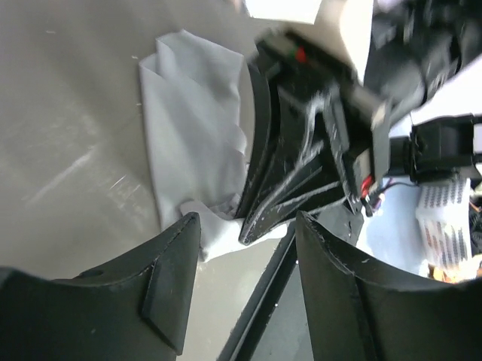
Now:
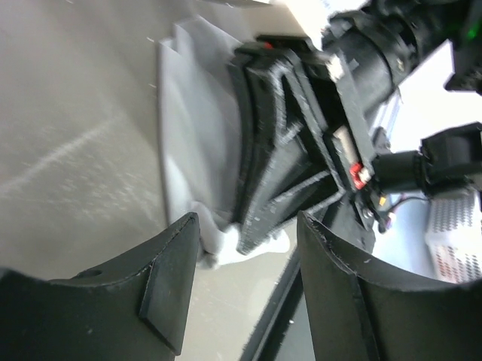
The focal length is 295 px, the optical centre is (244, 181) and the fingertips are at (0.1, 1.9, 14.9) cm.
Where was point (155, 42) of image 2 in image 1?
[136, 62]
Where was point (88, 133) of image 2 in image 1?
[77, 157]
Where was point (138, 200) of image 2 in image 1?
[127, 204]
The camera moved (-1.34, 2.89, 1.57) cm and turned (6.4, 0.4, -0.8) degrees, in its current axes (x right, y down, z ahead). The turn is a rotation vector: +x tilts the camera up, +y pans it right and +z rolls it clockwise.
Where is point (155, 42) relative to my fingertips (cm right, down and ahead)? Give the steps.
In image 1: (136, 62)
Lens distortion: small
With the camera's turn undone = (136, 62) rotated by (-6.4, -0.4, 0.8) degrees = (139, 97)
Shift in y = 97 - 42 = 55 px
Pixels from centre = 97 - 181 = -84 px
Depth = (focal length * move down - pixels from centre * move ahead) / shift = (295 * 2.89 - (-84) * 1.57) / 55 = (852.55 - (-131.88)) / 55 = 984.43 / 55 = 17.9 cm
Right of the camera = (x - centre x) * depth / focal length = (155 - 244) * 17.9 / 295 = -5.4 cm
Down from the camera = (y - centre y) * depth / focal length = (42 - 181) * 17.9 / 295 = -8.4 cm
Offset = (right, down, depth) - fingertips = (-5.4, -8.4, 17.9) - (0.1, 1.9, 14.9) = (-5.5, -10.3, 3.0) cm
Between the fingers? no
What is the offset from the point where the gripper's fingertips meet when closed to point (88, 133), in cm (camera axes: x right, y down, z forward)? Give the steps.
In image 1: (77, 157)
Lens distortion: small
With the camera's turn undone = (77, 157) rotated by (-6.4, -0.4, 0.8) degrees = (75, 188)
Shift in y = 188 - 133 = 55 px
Pixels from centre = 188 - 181 = 7 px
Depth = (focal length * move down - pixels from centre * move ahead) / shift = (295 * 2.89 - 7 * 1.57) / 55 = (852.55 - 10.99) / 55 = 841.56 / 55 = 15.3 cm
Right of the camera = (x - centre x) * depth / focal length = (88 - 244) * 15.3 / 295 = -8.1 cm
Down from the camera = (y - centre y) * depth / focal length = (133 - 181) * 15.3 / 295 = -2.5 cm
Offset = (right, down, depth) - fingertips = (-8.1, -2.5, 15.3) - (0.1, 1.9, 14.9) = (-8.2, -4.4, 0.4) cm
Between the fingers? no
